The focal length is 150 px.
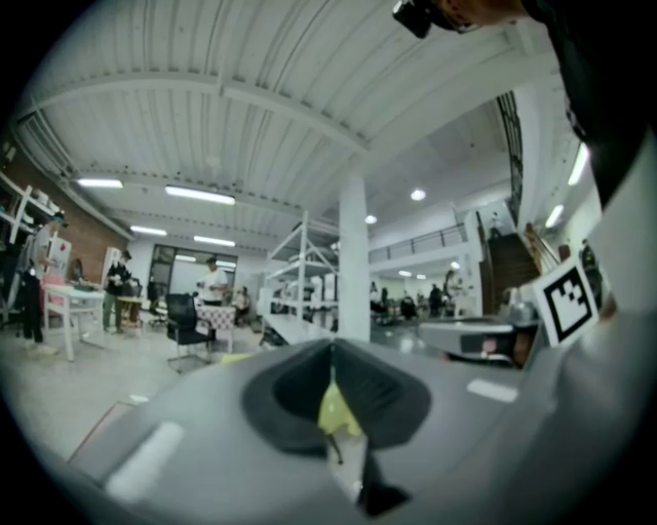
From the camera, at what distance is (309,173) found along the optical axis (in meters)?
2.212

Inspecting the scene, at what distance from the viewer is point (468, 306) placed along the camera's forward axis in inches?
91.06

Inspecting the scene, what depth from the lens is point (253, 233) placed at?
14.576 ft

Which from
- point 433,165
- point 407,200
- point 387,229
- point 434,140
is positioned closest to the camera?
point 434,140

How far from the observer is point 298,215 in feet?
10.266

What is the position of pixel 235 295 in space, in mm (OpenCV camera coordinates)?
(-3172, 1129, 4737)

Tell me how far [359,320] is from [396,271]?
6.608m

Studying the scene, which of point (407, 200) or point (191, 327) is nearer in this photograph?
point (191, 327)

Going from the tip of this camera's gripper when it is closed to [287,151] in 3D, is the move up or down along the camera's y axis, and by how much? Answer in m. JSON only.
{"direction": "up", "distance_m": 1.546}

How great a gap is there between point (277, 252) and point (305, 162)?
5.043 ft

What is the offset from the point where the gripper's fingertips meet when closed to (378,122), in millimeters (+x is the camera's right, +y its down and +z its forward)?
(534, -1604, 1206)

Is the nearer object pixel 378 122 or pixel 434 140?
pixel 378 122

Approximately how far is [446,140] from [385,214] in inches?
169.39

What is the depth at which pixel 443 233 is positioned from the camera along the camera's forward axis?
5.976 metres

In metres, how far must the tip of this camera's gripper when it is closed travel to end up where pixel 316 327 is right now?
2.225

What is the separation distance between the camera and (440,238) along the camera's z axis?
19.729ft

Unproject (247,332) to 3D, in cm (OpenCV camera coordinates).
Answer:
(-216.6, 187.7, 365.5)

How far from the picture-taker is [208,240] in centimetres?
393.7

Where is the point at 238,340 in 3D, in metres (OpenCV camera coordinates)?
(-1.962, 1.705, 2.876)

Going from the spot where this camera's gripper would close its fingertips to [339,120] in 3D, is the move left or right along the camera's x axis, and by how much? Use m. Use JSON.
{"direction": "right", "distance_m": 0.103}

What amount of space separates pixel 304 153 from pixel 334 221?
2.950 meters

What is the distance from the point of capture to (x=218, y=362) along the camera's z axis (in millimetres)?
1755

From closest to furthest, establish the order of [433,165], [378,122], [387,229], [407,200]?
[378,122] < [433,165] < [407,200] < [387,229]

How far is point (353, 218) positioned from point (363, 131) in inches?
41.83

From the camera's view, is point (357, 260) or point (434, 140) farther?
point (434, 140)

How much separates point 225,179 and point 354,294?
9.060 ft

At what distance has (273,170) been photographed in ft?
6.926
